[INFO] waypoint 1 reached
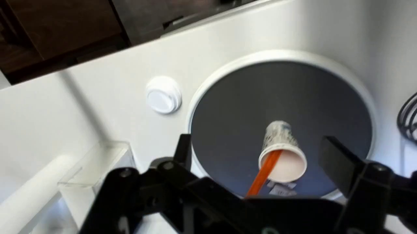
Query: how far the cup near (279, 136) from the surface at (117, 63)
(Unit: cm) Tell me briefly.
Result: 41.5 cm
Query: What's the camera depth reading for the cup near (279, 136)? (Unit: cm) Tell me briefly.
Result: Looks like 49.5 cm.
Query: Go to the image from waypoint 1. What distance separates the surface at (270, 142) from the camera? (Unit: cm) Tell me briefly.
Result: 48.6 cm or so.
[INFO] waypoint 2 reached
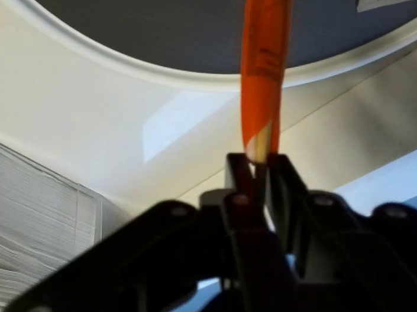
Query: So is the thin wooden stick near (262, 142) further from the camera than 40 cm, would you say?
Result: no
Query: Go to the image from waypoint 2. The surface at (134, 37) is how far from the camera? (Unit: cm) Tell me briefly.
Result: 36.8 cm.
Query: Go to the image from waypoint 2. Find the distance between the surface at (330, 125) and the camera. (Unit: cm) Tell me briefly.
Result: Roughly 50.1 cm.
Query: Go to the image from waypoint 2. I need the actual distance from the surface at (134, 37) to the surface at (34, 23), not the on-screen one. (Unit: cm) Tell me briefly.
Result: Straight line: 8.3 cm.
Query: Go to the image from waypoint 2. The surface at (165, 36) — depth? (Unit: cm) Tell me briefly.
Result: The depth is 37.2 cm.
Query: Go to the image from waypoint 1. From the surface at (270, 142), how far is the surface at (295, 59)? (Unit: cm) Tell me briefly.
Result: I get 17.5 cm.
